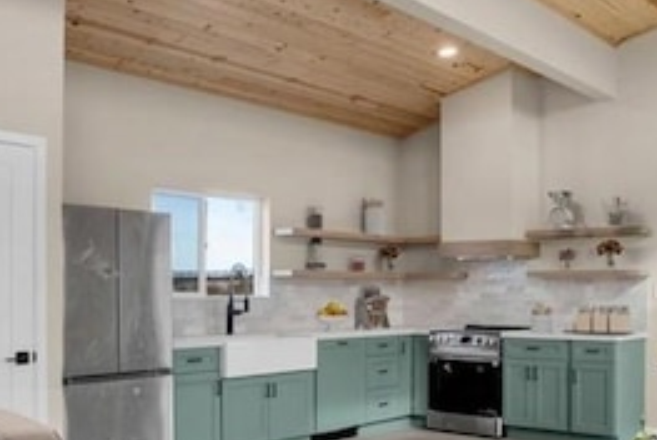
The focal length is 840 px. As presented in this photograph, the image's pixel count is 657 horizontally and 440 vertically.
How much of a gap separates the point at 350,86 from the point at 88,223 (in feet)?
9.13

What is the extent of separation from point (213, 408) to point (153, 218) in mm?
1363

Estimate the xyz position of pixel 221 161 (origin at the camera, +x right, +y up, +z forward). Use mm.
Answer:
(-814, 439, 6828)

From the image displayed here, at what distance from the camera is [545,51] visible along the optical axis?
6.07 meters

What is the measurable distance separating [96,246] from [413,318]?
385cm

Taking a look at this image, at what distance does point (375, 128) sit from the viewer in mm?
8151

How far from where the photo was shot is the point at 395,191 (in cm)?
841

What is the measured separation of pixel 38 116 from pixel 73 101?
1.38 meters

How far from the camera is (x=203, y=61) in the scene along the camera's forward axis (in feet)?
20.4

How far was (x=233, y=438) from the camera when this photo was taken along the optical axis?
5873 millimetres

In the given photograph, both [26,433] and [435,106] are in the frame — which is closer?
[26,433]

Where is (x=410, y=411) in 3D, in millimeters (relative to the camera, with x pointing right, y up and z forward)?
(746, -1717, 7367)

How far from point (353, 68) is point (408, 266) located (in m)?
2.29

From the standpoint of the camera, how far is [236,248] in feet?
22.8

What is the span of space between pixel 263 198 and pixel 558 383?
2.84 metres

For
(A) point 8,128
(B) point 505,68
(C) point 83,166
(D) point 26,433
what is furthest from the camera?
(B) point 505,68

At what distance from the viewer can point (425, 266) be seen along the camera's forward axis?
27.0ft

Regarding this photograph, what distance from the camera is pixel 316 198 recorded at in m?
7.55

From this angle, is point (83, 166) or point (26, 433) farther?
point (83, 166)

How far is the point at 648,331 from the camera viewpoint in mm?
6627

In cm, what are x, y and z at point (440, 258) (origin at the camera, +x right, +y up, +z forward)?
(111, -38, 812)

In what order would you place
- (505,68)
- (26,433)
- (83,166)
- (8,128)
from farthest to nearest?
(505,68), (83,166), (8,128), (26,433)

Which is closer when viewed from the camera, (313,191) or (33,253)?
(33,253)
